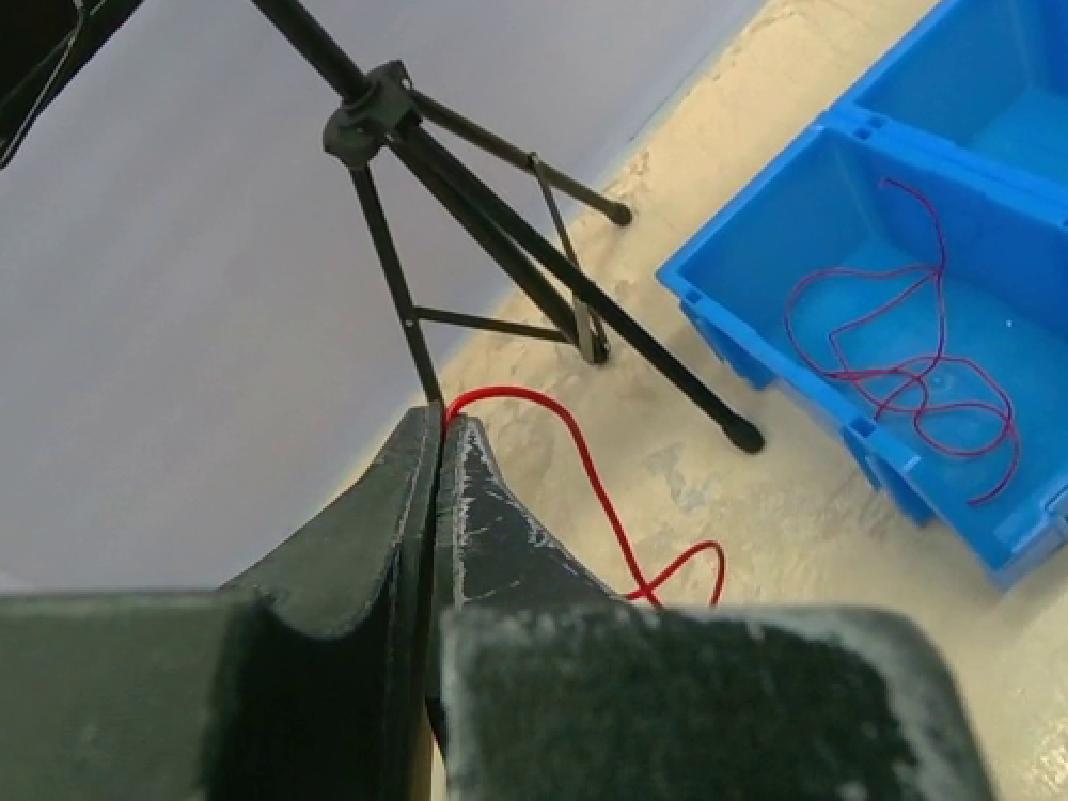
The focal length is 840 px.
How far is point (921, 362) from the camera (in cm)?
51.2
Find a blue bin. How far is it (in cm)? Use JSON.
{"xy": [1054, 300], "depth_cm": 45.0}
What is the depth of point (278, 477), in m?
0.77
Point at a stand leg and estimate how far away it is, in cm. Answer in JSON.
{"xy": [421, 148], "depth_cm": 47.1}
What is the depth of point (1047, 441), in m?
0.45
